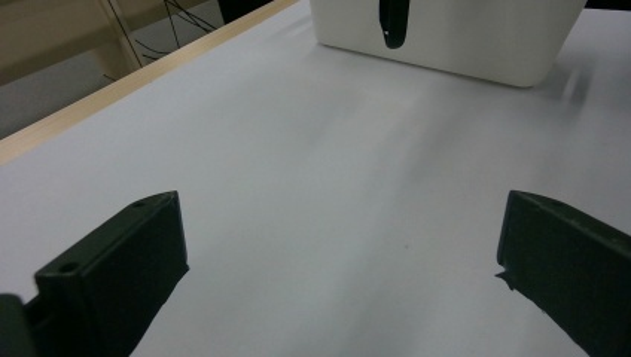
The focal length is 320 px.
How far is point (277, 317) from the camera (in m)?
0.182
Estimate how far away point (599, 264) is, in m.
0.065
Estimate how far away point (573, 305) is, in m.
0.072
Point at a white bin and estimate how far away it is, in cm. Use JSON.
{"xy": [491, 40], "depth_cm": 30.0}
